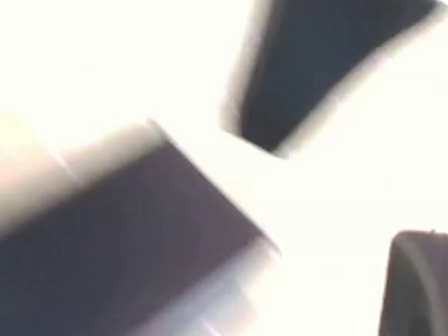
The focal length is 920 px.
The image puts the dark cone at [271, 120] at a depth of 29.3 cm.
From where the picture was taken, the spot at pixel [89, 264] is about 31.9 cm away.
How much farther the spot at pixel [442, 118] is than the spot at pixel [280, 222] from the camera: 7.1 cm.
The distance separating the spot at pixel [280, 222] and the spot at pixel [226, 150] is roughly 4.2 cm.
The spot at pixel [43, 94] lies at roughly 40.9 cm from the camera.
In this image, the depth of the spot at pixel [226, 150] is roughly 41.7 cm.
